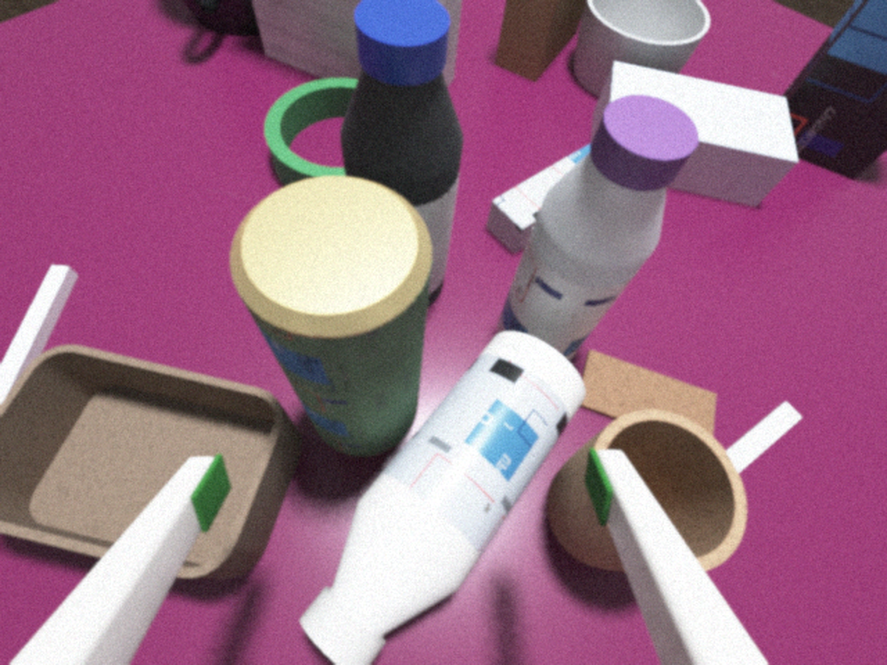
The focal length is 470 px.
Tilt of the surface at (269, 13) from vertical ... 0 deg
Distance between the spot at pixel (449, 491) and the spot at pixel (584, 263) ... 0.098 m
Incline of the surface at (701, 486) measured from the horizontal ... 89 deg
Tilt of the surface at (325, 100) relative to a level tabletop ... 90 deg
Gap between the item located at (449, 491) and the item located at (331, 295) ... 0.006 m
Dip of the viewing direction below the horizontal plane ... 62 deg
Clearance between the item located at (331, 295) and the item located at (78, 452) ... 0.008 m
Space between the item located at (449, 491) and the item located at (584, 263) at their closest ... 0.011 m
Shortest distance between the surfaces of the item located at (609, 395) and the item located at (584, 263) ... 0.006 m
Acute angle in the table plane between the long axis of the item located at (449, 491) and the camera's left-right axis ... 52 deg
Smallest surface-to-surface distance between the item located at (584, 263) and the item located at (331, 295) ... 0.055 m
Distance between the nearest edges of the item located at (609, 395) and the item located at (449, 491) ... 0.013 m
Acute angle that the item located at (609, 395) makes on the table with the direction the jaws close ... 21 deg
